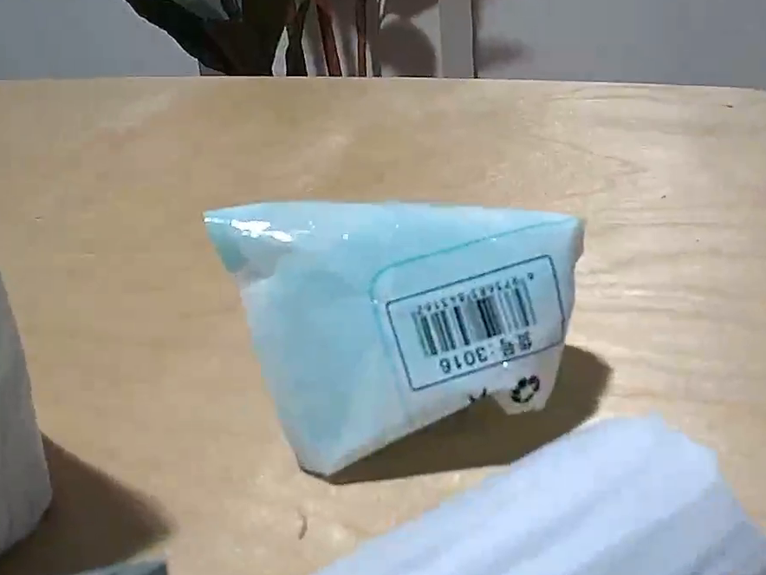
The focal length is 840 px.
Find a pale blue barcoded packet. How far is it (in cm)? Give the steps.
Pixel: (389, 310)
Edge pixels: (255, 347), (581, 245)
Apparent size = √((581 − 255)² + (347 − 245)²) = 342 px
Physical size ≈ 7.4 cm
Distance = focal length × physical size / apparent size = 840 × 7.4 / 342 = 18.2 cm
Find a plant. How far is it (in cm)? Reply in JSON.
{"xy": [227, 35], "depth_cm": 123.2}
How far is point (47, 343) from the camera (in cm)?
24.7
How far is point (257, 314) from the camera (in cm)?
18.3
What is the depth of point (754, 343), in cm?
22.1
